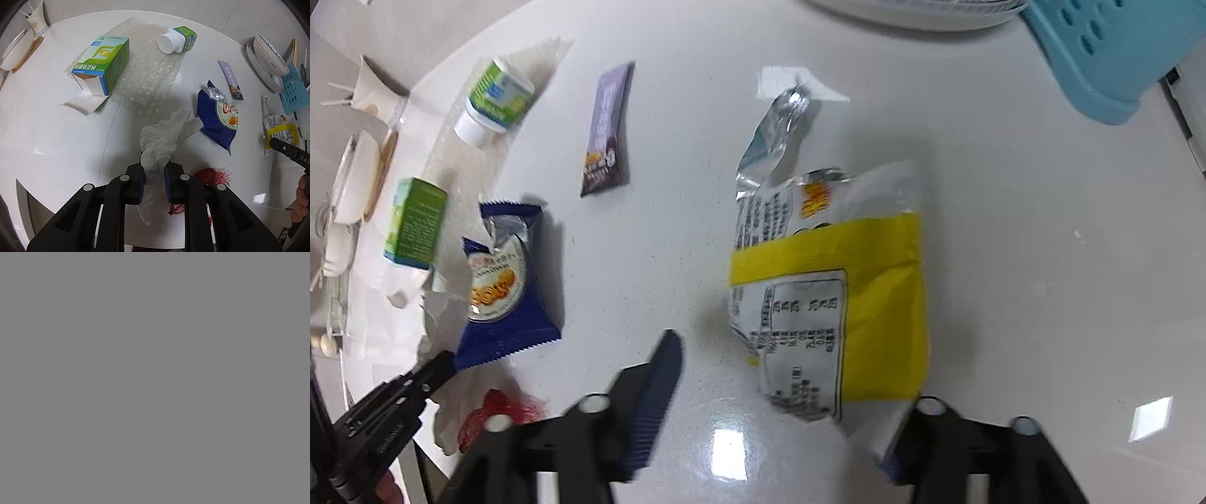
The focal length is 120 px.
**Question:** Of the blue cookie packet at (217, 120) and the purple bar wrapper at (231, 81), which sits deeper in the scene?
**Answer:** purple bar wrapper

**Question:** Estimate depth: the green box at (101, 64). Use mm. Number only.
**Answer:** 107

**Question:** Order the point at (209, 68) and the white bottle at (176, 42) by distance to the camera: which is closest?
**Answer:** white bottle at (176, 42)

